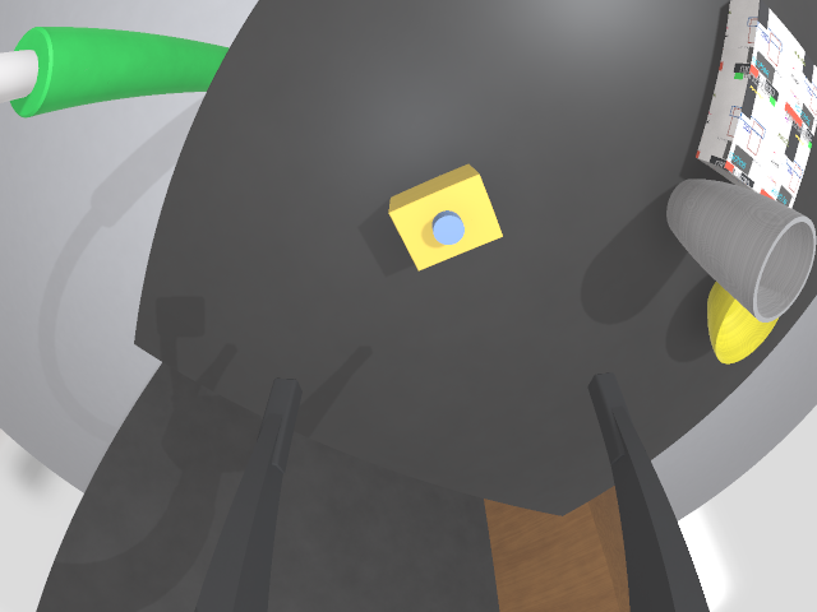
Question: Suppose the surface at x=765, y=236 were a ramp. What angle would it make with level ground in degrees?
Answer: 90°.

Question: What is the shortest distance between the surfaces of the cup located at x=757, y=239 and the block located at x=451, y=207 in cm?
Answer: 15.5 cm.

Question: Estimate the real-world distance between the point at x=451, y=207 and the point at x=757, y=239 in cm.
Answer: 20.3 cm.

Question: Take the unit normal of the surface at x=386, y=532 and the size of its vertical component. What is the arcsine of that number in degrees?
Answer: 0°.

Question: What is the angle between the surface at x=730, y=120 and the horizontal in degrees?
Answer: 89°.

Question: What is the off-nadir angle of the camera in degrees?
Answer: 32°.

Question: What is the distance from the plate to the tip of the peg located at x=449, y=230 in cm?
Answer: 1.0 cm.

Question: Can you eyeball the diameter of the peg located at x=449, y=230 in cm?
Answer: 1.9 cm.

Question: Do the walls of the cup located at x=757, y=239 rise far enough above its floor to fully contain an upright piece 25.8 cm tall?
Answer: No.

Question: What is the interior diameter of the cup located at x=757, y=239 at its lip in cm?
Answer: 7.4 cm.

